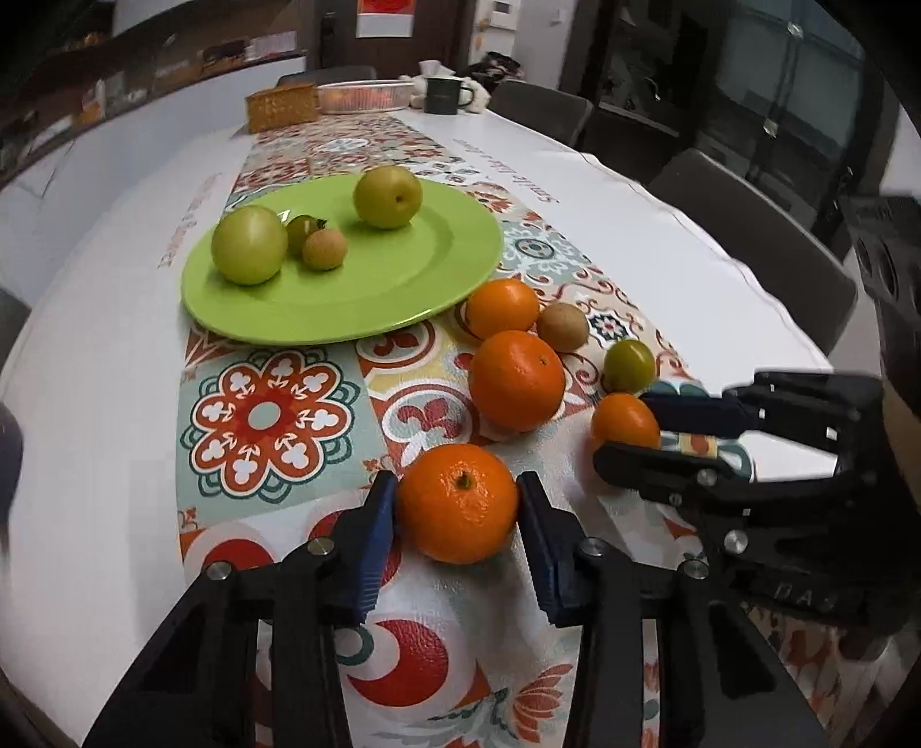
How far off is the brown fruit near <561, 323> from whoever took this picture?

roughly 16.7 cm

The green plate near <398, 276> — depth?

roughly 20.2 cm

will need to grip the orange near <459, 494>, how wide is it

roughly 3.7 cm

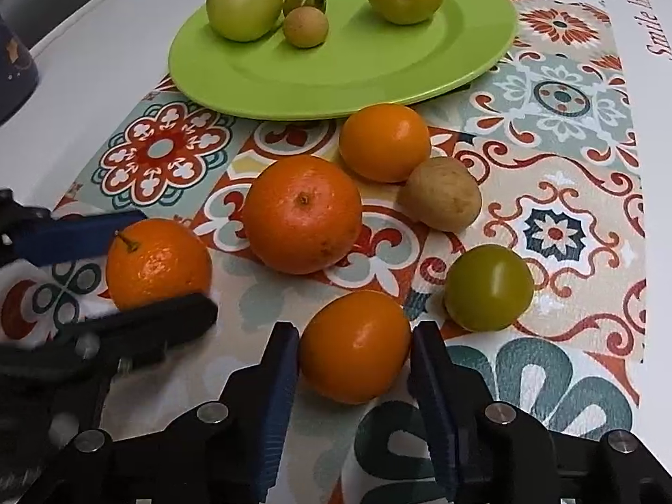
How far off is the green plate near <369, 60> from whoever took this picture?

roughly 22.6 cm

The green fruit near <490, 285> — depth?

roughly 12.1 cm

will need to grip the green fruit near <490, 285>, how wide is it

roughly 2.8 cm

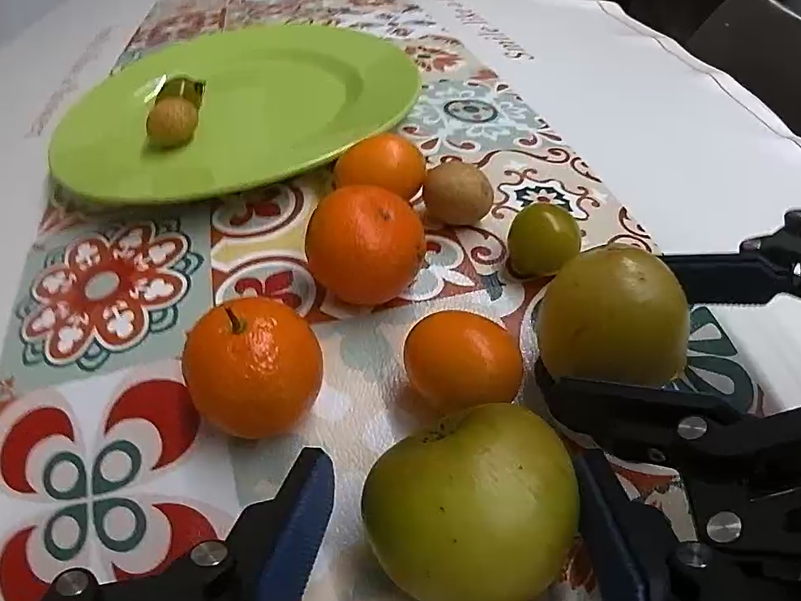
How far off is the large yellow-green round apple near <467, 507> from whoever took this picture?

roughly 8.9 cm

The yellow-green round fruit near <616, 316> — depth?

roughly 13.1 cm

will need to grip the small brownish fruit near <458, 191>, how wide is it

roughly 2.8 cm

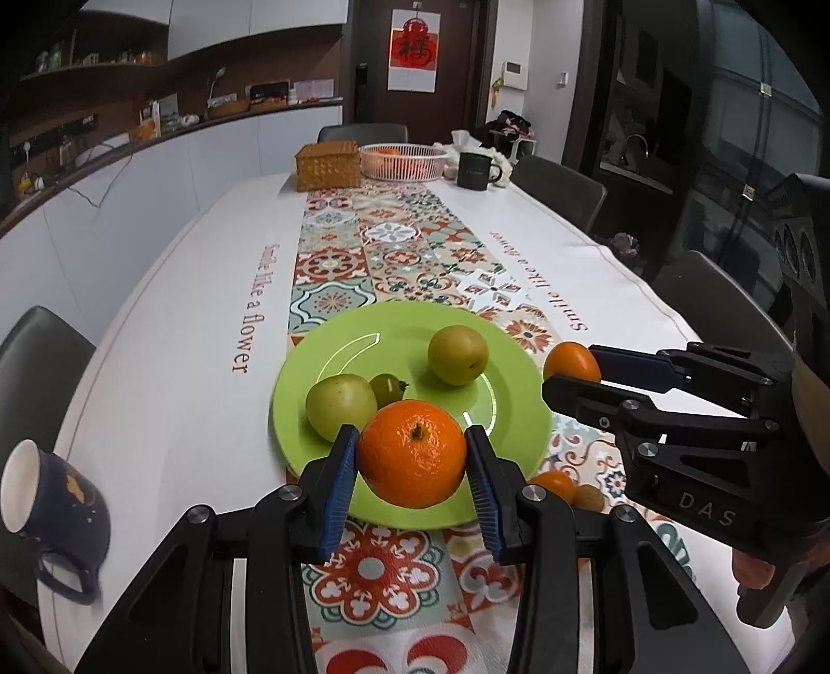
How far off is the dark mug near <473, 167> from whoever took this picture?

roughly 70.2 cm

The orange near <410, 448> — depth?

roughly 9.4 cm

